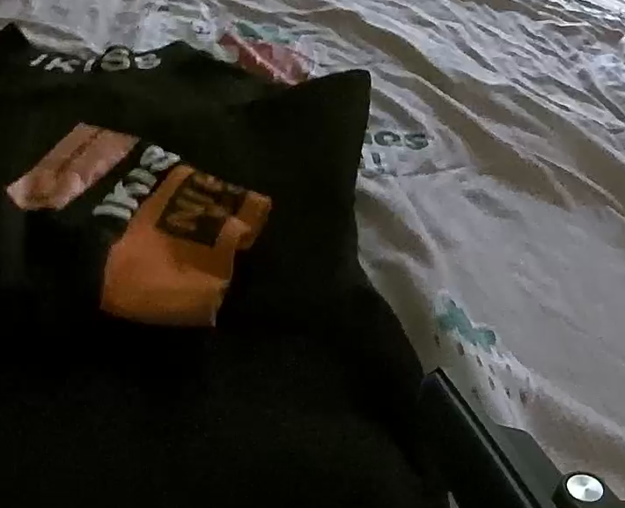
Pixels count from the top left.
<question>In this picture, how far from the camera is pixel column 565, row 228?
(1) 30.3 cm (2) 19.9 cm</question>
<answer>1</answer>
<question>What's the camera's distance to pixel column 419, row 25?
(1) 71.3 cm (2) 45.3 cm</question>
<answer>2</answer>
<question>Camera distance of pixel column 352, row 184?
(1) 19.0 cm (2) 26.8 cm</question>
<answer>2</answer>
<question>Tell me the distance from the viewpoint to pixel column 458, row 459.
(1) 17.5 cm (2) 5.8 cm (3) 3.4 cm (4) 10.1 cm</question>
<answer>4</answer>
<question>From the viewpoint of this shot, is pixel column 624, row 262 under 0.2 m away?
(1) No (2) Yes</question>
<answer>1</answer>
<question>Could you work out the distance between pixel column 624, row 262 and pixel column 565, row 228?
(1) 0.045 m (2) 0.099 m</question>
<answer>1</answer>
